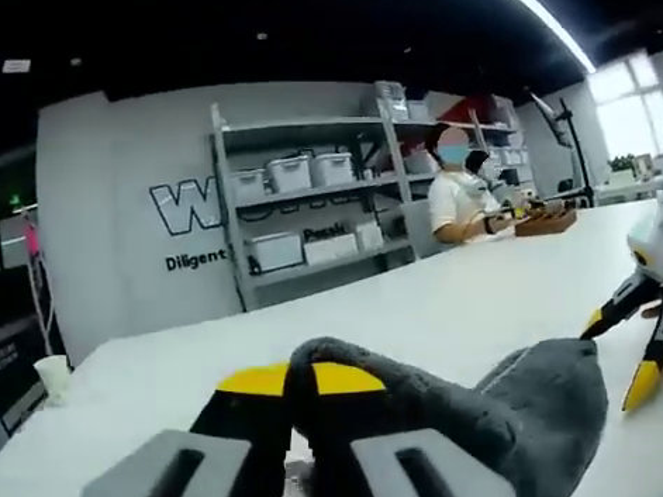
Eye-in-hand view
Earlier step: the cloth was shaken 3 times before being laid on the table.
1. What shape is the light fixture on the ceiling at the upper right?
It is a long, thin strip.
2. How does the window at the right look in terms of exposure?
Very bright, overexposed
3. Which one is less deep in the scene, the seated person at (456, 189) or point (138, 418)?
point (138, 418)
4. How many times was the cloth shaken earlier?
3 times
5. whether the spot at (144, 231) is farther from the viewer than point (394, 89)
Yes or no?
no
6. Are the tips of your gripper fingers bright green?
No, they're yellow.
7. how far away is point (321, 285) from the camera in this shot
278 centimeters
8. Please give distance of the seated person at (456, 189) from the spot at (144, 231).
235 centimeters
